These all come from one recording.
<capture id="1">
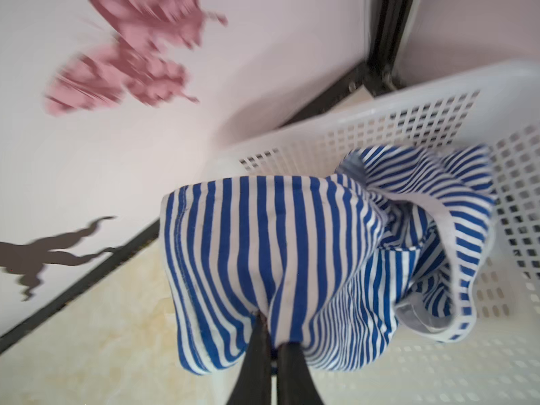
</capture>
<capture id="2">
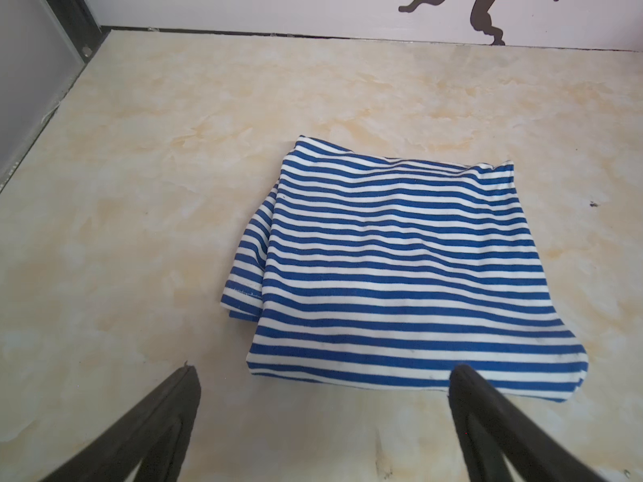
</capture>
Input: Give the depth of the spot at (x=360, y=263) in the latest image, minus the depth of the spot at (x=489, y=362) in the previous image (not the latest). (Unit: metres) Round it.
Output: -0.05
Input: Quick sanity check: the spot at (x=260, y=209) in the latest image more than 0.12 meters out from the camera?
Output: Yes.
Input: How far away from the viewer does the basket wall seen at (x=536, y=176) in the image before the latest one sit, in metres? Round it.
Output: 0.20
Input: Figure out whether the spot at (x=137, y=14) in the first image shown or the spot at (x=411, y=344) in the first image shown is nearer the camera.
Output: spot at (x=137, y=14) in the first image shown
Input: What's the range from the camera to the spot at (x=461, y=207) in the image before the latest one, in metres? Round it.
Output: 0.16
